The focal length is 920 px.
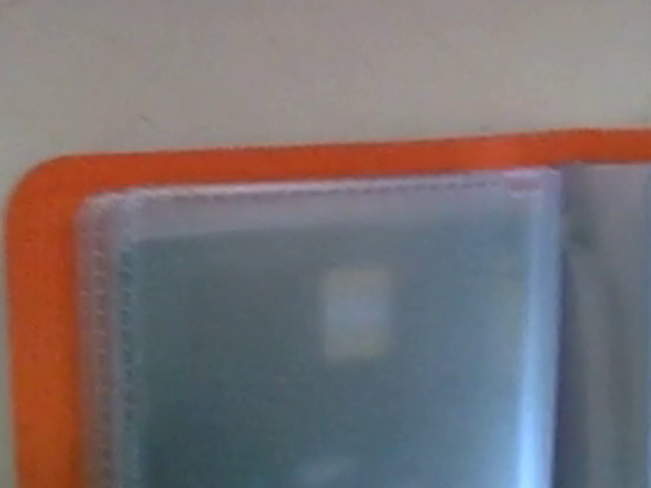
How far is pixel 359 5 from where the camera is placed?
0.396 feet

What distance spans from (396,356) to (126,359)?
0.032 metres

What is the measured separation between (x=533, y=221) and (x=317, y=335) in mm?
31

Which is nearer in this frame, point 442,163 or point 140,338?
point 140,338

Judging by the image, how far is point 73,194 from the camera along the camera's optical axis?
0.369 feet

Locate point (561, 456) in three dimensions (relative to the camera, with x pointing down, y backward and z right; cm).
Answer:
(2.8, -12.4, 3.1)

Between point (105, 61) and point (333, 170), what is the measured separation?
0.033 meters

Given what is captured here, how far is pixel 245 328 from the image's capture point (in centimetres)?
10.6

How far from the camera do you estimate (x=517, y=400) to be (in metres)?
0.117

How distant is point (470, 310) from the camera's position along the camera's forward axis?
0.114 metres

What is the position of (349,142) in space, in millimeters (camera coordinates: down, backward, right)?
(-14, -123, 3)

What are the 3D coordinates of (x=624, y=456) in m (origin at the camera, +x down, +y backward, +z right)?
(0.029, -0.126, 0.040)

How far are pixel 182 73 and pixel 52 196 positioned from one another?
23mm

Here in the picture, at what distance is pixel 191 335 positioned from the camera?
105 mm

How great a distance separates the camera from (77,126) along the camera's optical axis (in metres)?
0.115

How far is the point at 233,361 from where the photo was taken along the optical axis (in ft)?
0.350

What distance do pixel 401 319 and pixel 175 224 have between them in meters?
0.029

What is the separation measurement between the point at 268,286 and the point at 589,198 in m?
0.047

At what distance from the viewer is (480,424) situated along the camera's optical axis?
0.116m
